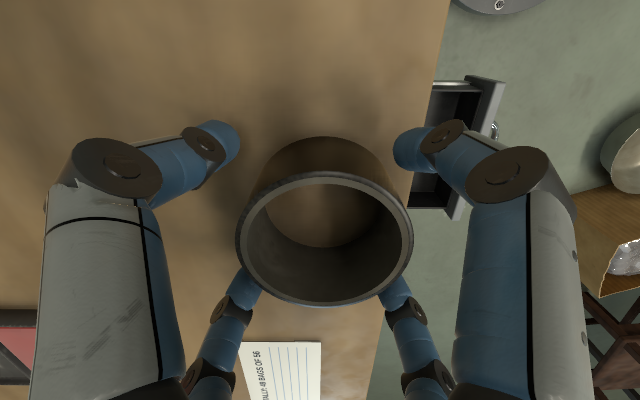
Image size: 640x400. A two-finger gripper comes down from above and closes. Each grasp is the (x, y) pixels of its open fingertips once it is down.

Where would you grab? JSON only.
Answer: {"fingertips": [[230, 215], [284, 214]]}

